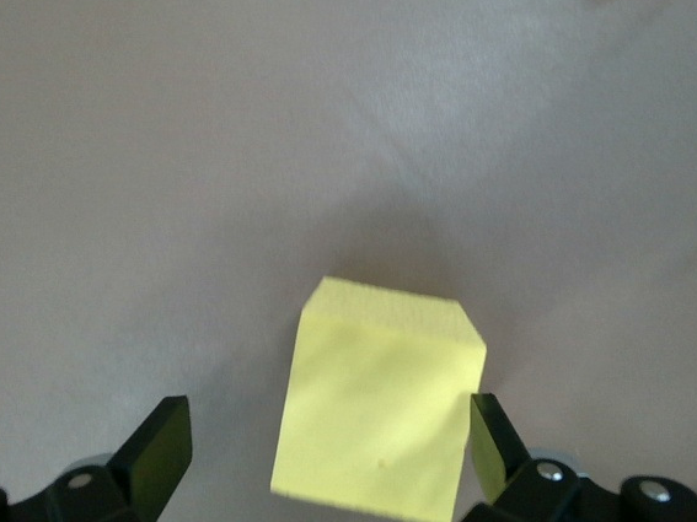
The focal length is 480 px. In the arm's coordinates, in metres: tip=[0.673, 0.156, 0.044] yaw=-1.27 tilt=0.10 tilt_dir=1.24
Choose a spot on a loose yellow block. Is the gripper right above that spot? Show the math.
Loose yellow block: pixel (376, 413)
Going straight down, the gripper lands at: (330, 402)
Gap right in the image: about 0.017 m
Gap up in the image: about 0.000 m
Image right, in the arm's axes = (cos(yaw), sin(yaw)) = (cos(-1.27), sin(-1.27)) = (0.296, -0.955)
Image up, in the arm's axes = (-sin(yaw), cos(yaw)) = (0.955, 0.296)
Move = gap right * image right + gap up * image up = 0.017 * (0.296, -0.955) + 0.000 * (0.955, 0.296) = (0.005, -0.016) m
Target = tip + move = (0.673, 0.156) + (0.005, -0.016) = (0.678, 0.140) m
Length of the move = sqrt(0.005^2 + (-0.016)^2) = 0.017 m
Lined up (within 0.02 m)? 0.017 < 0.02, so yes
